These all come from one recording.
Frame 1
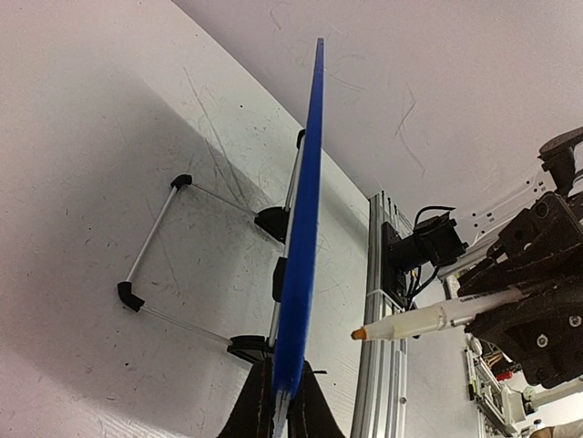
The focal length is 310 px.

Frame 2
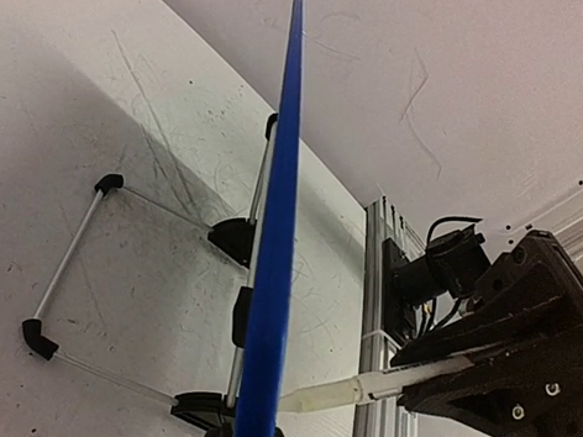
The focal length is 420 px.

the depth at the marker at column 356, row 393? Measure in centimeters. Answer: I'd say 12.4 cm.
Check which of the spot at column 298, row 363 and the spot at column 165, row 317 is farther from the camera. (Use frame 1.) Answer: Farther: the spot at column 165, row 317
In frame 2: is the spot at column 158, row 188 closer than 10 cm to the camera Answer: nope
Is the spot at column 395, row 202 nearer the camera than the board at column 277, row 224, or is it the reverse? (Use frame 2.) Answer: The board at column 277, row 224 is the nearer one.
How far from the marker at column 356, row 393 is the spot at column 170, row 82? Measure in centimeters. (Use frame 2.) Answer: ~41.8 cm
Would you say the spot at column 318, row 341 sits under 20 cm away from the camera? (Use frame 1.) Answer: nope
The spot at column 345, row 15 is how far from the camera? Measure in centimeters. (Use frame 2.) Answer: I'd estimate 56.7 cm.
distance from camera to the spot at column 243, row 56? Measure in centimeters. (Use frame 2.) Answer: It's 61.0 cm away.
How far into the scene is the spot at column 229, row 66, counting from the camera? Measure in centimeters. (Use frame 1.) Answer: 53.7 cm or so.
